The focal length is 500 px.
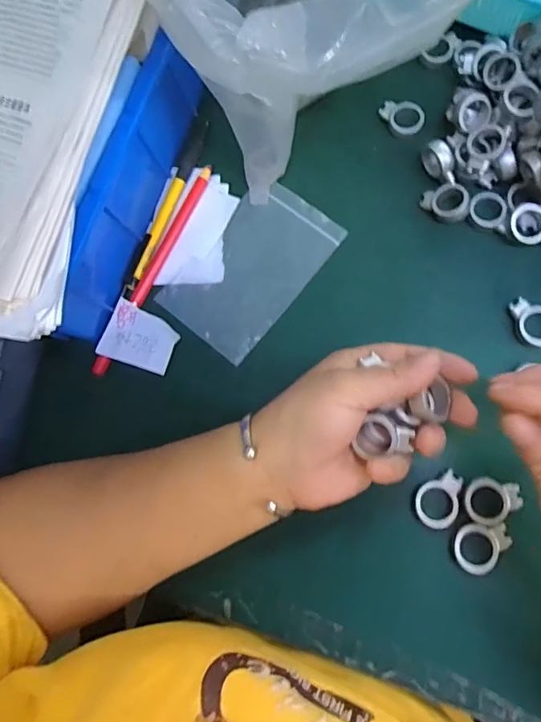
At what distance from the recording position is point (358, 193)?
0.356 metres

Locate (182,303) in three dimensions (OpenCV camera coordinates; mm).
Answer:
(-61, -42, 360)

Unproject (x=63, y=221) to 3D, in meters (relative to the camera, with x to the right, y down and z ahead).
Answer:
(-0.109, -0.076, 0.272)

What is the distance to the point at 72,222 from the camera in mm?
275

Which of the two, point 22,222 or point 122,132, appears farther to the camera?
point 122,132

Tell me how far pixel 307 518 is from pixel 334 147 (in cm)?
26.2

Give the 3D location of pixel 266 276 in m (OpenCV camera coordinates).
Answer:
(-0.002, -0.062, 0.360)

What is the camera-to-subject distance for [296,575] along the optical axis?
32.7 cm

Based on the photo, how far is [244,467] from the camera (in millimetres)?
271

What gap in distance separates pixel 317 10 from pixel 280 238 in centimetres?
15.4

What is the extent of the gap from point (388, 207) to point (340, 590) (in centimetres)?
25.5

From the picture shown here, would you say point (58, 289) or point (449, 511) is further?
point (449, 511)

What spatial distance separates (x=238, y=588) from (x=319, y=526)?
61 millimetres

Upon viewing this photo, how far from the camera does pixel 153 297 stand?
1.193ft

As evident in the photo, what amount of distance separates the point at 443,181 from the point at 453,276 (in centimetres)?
6.8

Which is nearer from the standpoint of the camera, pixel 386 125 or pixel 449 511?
pixel 449 511

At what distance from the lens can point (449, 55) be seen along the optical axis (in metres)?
0.350

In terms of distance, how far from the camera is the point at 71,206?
0.274m

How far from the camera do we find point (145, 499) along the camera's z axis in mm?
284

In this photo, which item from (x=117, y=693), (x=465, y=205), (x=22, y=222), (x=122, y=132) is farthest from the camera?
(x=465, y=205)

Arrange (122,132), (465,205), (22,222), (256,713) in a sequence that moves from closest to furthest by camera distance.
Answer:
(256,713)
(22,222)
(122,132)
(465,205)

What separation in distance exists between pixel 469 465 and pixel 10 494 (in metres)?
0.271

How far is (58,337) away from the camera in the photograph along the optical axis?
35.8 cm
